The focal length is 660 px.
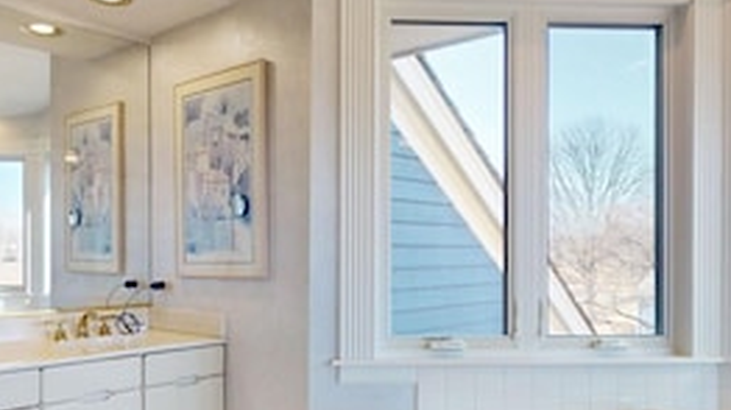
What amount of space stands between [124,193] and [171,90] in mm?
511

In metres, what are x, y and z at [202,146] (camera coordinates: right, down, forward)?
(-0.70, -0.24, 2.79)

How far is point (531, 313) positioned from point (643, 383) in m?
0.49

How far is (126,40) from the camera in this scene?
2.97 m

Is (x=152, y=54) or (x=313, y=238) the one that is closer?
(x=313, y=238)

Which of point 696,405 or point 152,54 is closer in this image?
point 696,405

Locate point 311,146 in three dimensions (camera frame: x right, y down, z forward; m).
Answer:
(-0.22, -0.21, 2.50)

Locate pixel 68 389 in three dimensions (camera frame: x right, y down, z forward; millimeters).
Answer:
(-1029, 638, 2182)

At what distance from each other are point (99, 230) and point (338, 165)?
120 centimetres

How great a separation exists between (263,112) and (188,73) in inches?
20.2

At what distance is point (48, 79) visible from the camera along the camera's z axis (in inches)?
110

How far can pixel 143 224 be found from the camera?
294 centimetres

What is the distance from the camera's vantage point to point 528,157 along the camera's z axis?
2623 millimetres

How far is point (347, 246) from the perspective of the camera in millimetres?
2473

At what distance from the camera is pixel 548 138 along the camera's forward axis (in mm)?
2661

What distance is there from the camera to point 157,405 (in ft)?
8.05

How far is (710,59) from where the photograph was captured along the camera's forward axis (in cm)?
264

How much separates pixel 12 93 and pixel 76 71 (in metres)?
0.29

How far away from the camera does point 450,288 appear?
2.65 meters

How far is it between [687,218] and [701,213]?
51 mm
